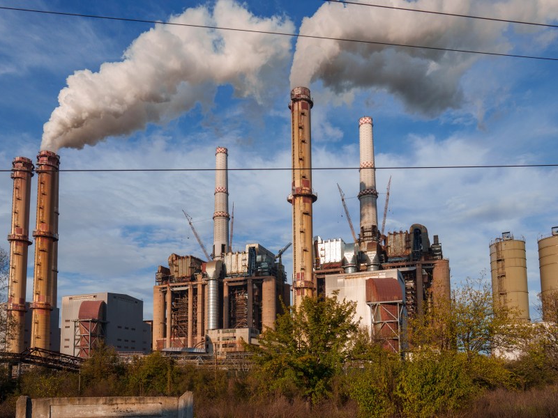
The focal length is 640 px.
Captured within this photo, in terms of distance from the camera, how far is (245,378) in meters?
52.5

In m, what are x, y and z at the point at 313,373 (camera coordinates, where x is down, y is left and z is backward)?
(7.93, -1.66, -30.89)

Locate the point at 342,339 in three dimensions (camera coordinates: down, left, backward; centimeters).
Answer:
(627, -303, -3083)

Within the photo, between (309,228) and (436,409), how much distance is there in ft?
189

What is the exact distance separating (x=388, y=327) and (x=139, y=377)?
31629mm

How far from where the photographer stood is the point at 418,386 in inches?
873

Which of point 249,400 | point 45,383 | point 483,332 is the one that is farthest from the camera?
point 45,383

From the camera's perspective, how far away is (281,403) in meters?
29.6

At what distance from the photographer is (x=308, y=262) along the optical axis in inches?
3095

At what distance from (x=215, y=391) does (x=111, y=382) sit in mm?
10978

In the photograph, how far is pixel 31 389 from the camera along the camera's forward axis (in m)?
46.2

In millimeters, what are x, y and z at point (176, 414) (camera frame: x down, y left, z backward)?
(7348, 3640, -22851)

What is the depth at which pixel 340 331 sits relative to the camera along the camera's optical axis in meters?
31.0

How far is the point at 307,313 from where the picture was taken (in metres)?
32.0

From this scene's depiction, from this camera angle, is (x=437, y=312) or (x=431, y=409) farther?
(x=437, y=312)

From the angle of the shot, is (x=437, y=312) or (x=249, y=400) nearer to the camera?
(x=437, y=312)

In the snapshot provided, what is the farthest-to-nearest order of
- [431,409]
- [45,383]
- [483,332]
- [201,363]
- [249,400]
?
[201,363], [45,383], [249,400], [483,332], [431,409]

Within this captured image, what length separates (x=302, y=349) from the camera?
3133cm

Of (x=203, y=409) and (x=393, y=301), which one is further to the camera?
(x=393, y=301)

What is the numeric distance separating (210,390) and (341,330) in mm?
21064

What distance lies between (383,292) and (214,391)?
32.6 m

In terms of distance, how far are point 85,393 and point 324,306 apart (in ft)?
83.2

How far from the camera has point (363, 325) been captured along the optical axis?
245 feet
